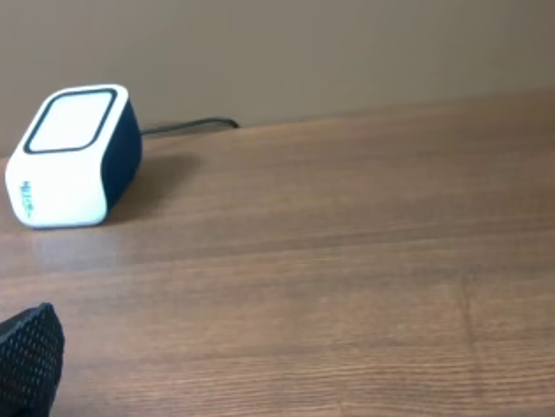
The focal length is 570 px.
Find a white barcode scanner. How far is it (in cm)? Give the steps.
Position in the image: (78, 155)
Endpoints: (10, 160), (141, 152)
Span in the image = √((141 - 10)² + (160 - 152)²) = 131 px
Real span ≈ 11.3 cm
Distance = focal length · real span / span in the image = 570 · 11.3 / 131 = 49.2 cm
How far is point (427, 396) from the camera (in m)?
0.295
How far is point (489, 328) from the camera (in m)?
0.332
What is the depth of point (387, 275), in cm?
38.5
